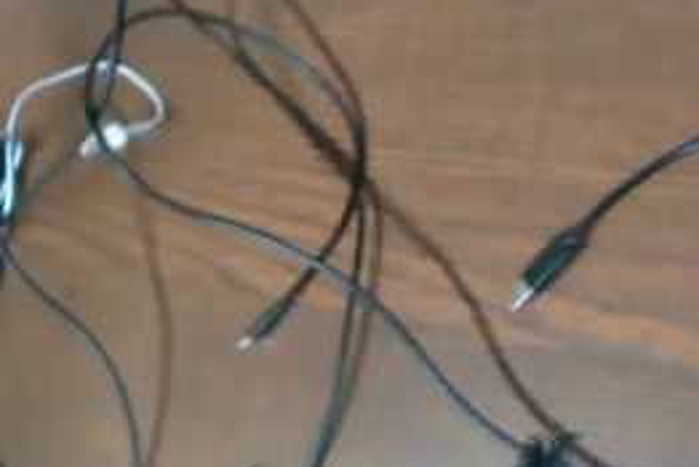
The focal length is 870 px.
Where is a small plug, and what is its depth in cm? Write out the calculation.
Pixel: (553, 260)
Edges: (513, 299), (583, 230)
Size in the image = √((583 - 513)² + (299 - 230)²) = 98 px
Physical size ≈ 4.7 cm
Depth = focal length · physical size / size in the image = 870 · 4.7 / 98 = 41.7 cm
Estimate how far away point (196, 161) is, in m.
0.530
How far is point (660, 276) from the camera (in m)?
0.394
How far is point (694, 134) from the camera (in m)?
0.398
